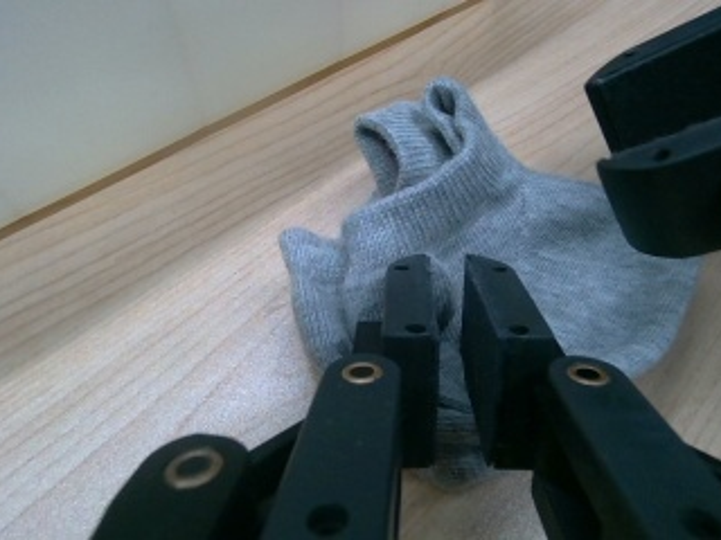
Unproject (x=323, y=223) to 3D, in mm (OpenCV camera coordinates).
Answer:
(-10, -13, 142)

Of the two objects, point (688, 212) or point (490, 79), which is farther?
point (490, 79)

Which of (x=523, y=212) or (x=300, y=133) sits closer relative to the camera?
(x=523, y=212)

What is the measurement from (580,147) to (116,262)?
0.15m

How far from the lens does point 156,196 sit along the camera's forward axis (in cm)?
15.0

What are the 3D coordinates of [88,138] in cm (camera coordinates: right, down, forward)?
(-7.2, -3.5, 13.7)

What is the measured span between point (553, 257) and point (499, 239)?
0.01 meters

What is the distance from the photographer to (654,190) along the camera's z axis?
0.259ft

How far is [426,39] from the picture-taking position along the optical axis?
20.1cm

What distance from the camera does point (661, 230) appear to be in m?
0.08

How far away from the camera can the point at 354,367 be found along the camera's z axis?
62 mm

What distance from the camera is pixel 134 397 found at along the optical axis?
0.373ft

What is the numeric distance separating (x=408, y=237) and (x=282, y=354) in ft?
0.14

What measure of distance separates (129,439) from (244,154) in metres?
0.09

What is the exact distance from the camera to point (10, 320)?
0.413ft

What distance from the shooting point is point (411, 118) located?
10.5 centimetres

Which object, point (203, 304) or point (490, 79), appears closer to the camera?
point (203, 304)

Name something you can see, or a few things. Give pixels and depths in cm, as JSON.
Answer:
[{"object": "sock", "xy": [508, 226], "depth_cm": 10.6}]
